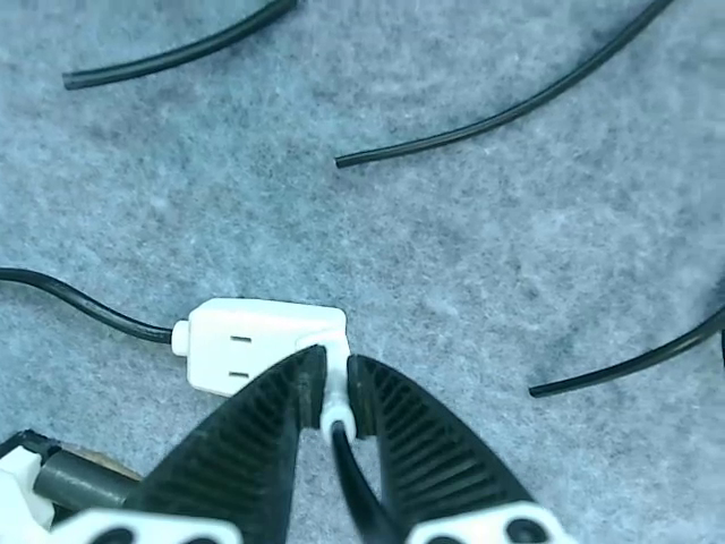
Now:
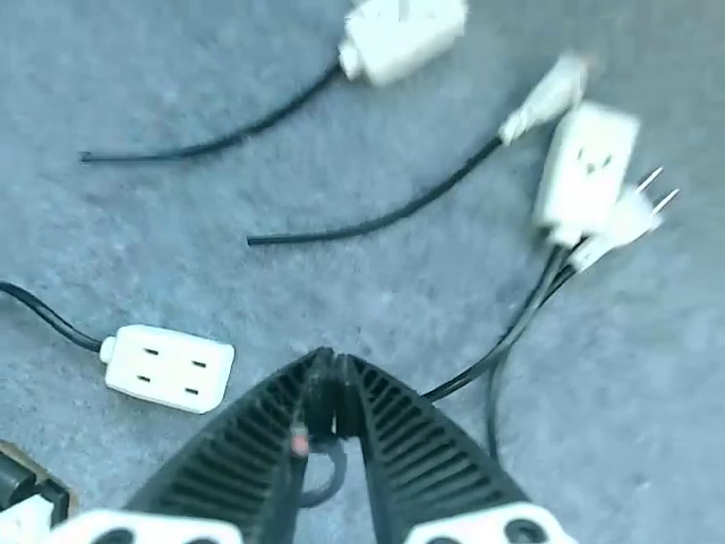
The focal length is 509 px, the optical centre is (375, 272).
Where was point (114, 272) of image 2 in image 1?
[162, 234]
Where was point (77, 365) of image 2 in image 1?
[147, 356]
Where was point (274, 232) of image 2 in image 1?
[371, 144]
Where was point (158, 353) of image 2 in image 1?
[250, 339]
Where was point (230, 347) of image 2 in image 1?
[338, 311]
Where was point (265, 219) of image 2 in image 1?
[355, 123]
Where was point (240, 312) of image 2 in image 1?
[342, 262]
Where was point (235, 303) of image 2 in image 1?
[332, 253]
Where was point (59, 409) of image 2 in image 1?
[141, 410]
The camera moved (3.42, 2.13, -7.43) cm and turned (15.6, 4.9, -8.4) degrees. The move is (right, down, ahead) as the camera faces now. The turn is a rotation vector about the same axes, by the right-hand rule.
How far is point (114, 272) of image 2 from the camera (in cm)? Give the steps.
Same point in image 1: (162, 234)
Lens distortion: small
Without the rotation = (162, 234) rotated by (-15.6, -4.9, 8.4) degrees = (105, 339)
Parallax in y = 339 - 272 = 67 px
Pixels from centre = 339 - 272 = 67 px
Depth = (focal length * move down - pixels from centre * move ahead) / parallax = (509 * 2.13 - 67 * (-7.43)) / 67 = (1084.17 - (-497.81)) / 67 = 1581.98 / 67 = 23.6 cm
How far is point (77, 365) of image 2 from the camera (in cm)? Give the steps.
Same point in image 1: (147, 356)
Lens distortion: small
Without the rotation = (147, 356) rotated by (-15.6, -4.9, 8.4) degrees = (49, 473)
Parallax in y = 473 - 365 = 108 px
Pixels from centre = 473 - 272 = 201 px
Depth = (focal length * move down - pixels from centre * move ahead) / parallax = (509 * 2.13 - 201 * (-7.43)) / 108 = (1084.17 - (-1493.43)) / 108 = 2577.6 / 108 = 23.9 cm
